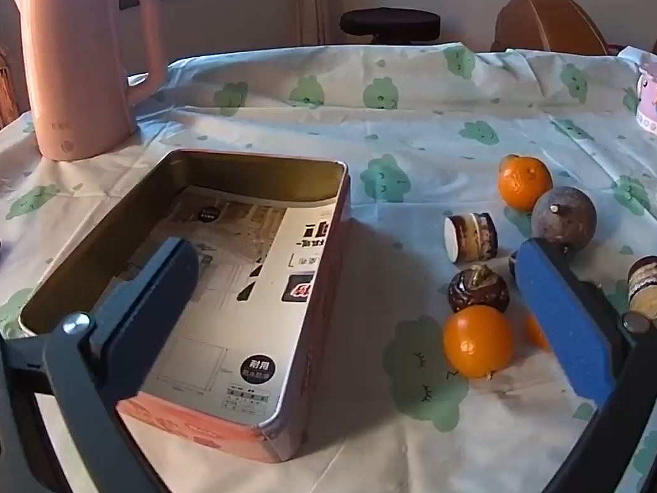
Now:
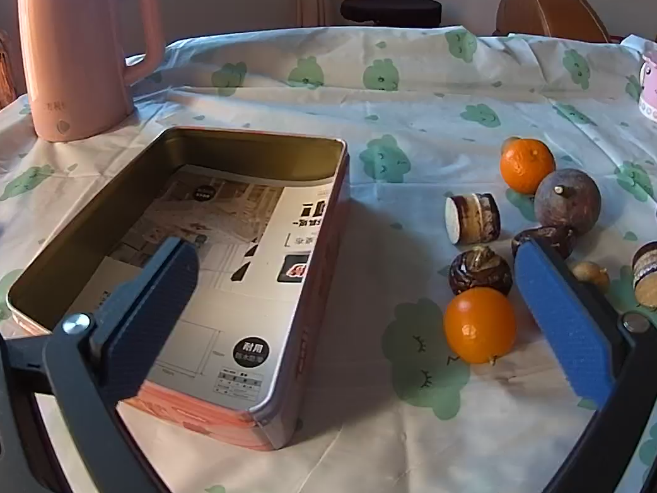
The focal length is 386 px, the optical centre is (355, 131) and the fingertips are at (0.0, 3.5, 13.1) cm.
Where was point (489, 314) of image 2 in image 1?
[487, 330]
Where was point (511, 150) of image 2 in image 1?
[508, 169]
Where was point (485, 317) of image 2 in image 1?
[483, 333]
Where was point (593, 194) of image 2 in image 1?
[589, 212]
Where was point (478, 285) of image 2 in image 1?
[476, 303]
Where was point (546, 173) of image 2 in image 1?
[543, 190]
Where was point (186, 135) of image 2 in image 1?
[191, 157]
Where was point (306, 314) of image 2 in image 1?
[310, 333]
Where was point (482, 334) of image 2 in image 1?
[479, 350]
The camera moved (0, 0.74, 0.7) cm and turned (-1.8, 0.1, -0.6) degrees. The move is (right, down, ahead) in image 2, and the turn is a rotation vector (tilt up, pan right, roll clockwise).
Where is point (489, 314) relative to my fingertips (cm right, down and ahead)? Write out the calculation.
In image 1: (487, 330)
Lens distortion: too large to triangulate
Estimated depth: about 15.7 cm
Right of the camera: about 6.2 cm
Down from the camera: about 8.5 cm
Offset = (right, down, depth) - fingertips = (6.2, 8.5, 15.7) - (0.0, 3.5, 13.1) = (6.2, 5.0, 2.6) cm
Would closing now pinch that exact spot? no
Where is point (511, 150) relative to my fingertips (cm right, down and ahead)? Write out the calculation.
In image 1: (508, 169)
Lens distortion: small
Corrected for the turn = (508, 169) rotated by (1.8, -0.1, 0.6) degrees = (506, 158)
Shift in y = 158 - 150 = 8 px, too small to triangulate
Estimated depth: about 28.9 cm
Right of the camera: about 12.3 cm
Down from the camera: about 1.6 cm
Offset = (right, down, depth) - fingertips = (12.3, 1.6, 28.9) - (0.0, 3.5, 13.1) = (12.3, -1.9, 15.8) cm
Would closing now pinch that exact spot? no
